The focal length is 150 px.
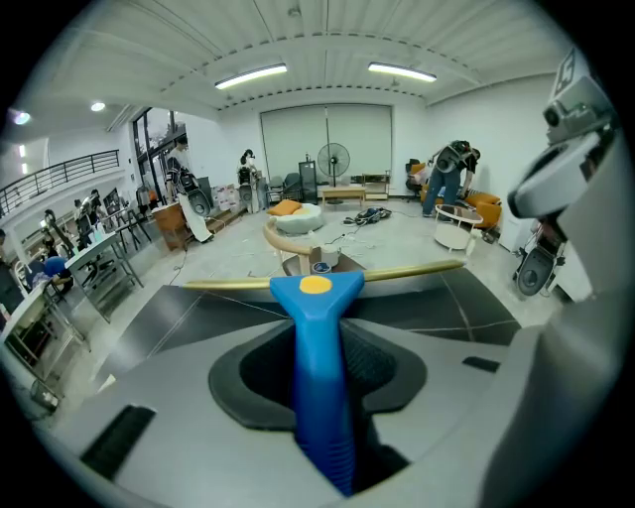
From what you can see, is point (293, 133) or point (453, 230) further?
point (293, 133)

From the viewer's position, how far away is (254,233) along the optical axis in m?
2.342

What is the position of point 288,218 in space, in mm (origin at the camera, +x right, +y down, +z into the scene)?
(-394, -438, 2090)

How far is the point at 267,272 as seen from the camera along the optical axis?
57.45 inches

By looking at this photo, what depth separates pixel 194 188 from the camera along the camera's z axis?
72.40 inches

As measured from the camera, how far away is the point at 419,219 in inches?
95.39

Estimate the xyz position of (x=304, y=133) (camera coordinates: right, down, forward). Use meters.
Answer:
(-0.306, -3.063, 3.354)

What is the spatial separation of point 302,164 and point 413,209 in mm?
2718

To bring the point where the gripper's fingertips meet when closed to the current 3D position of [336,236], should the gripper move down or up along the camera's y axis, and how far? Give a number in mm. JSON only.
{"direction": "up", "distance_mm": 224}

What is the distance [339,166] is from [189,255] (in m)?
3.634

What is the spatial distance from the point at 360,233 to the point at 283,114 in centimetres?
380.0

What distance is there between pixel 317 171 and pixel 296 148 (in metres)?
0.869

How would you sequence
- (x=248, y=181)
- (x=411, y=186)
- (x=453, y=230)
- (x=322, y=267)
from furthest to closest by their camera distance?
(x=411, y=186) > (x=248, y=181) > (x=453, y=230) > (x=322, y=267)

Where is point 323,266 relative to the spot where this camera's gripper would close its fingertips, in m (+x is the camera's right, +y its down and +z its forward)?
(0.031, 0.028, 0.593)

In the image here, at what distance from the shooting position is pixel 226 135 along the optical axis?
3172 millimetres

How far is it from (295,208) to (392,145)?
11.277ft

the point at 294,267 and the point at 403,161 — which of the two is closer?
the point at 294,267

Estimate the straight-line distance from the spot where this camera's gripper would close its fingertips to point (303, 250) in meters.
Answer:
0.338

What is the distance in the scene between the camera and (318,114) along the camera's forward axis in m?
3.096

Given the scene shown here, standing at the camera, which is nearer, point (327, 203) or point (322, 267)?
point (322, 267)

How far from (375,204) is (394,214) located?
0.759m

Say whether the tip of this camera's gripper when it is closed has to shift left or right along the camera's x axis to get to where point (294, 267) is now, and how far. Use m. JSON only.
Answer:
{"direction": "left", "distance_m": 0.123}

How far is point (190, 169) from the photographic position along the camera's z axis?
3496 millimetres

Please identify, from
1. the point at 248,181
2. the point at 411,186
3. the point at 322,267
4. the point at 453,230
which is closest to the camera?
the point at 322,267

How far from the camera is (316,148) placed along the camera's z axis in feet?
11.617

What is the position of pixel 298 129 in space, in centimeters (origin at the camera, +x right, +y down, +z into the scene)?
(-46.2, -316.4, 330.0)

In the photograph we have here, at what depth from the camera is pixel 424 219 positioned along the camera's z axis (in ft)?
7.882
